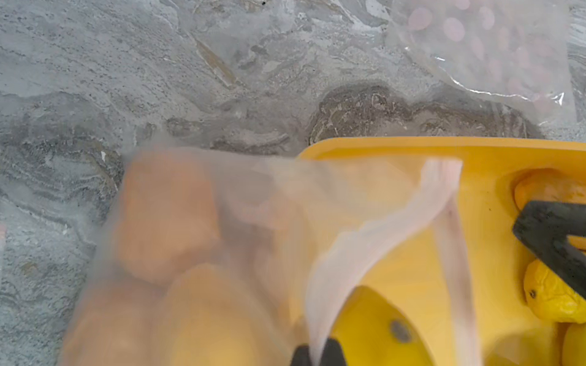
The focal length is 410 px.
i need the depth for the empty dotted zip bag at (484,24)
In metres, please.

0.439 metres or so.

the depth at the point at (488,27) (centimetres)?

Somewhere near 44.0 centimetres.

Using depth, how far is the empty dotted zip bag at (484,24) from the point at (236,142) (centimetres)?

Roughly 31.5 centimetres in a straight line.

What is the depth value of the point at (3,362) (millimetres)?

It's about 272 millimetres away.

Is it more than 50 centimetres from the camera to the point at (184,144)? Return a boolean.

False

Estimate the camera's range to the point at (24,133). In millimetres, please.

Roughly 295 millimetres from the viewpoint.

